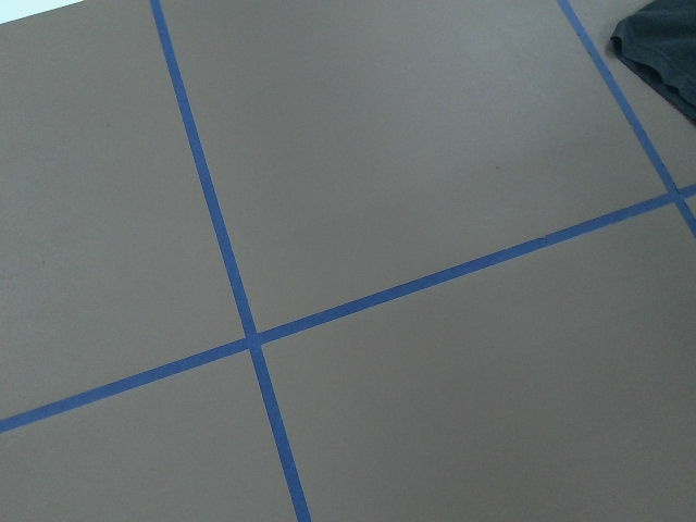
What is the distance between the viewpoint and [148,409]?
0.404m

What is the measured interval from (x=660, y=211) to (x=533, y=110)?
0.483 feet

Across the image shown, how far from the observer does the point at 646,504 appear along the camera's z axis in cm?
38.4

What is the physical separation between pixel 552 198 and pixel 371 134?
0.176 m

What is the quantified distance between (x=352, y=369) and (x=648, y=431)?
23.9cm

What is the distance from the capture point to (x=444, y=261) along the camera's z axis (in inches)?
17.33

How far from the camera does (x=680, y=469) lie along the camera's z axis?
0.391 metres

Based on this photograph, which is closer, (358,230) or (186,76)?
(358,230)

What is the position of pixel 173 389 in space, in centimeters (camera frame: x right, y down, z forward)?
(-14.1, 10.2, 40.9)

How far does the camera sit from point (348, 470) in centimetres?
39.1

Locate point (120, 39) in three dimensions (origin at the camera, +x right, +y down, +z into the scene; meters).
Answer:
(-0.229, -0.225, 0.506)

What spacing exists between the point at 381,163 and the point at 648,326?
10.57 inches

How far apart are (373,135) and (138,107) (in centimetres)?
22.6

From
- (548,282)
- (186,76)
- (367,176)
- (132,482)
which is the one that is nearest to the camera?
(132,482)

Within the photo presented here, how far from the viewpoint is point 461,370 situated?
1.355ft

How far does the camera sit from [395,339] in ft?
1.379

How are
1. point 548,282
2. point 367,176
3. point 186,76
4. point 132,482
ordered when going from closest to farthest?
point 132,482 < point 548,282 < point 367,176 < point 186,76

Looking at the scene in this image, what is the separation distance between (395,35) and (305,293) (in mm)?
279

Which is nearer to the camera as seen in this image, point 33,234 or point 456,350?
point 456,350

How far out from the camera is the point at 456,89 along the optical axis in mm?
490

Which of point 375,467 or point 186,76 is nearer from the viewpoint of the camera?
point 375,467

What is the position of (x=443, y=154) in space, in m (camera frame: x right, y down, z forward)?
(0.088, -0.101, 0.470)

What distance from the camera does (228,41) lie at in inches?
19.92
